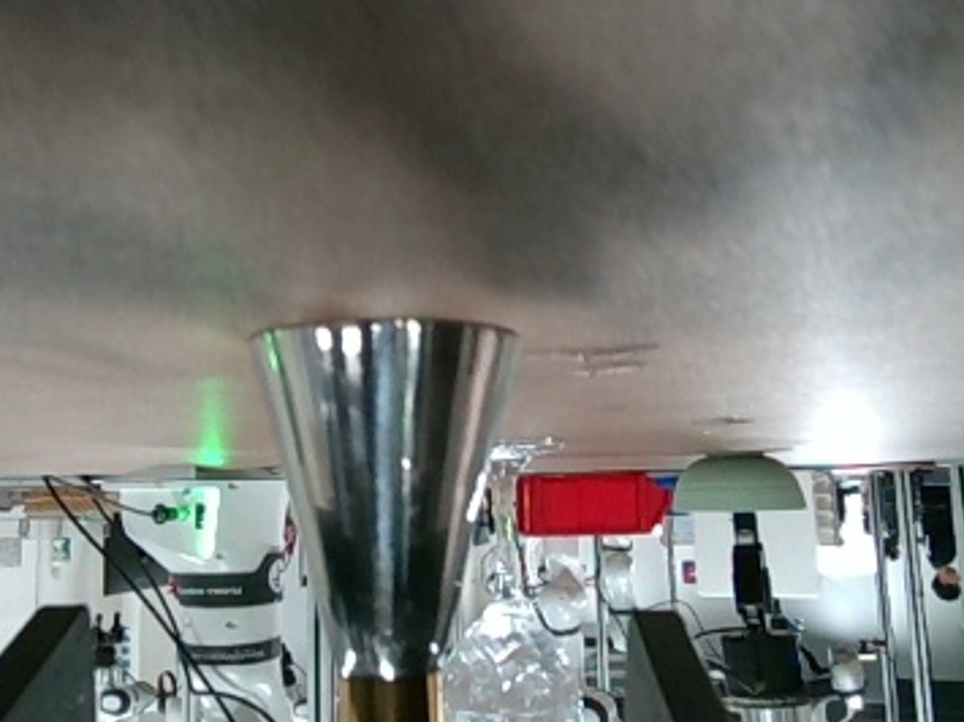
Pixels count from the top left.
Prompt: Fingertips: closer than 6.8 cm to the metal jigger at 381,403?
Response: Yes

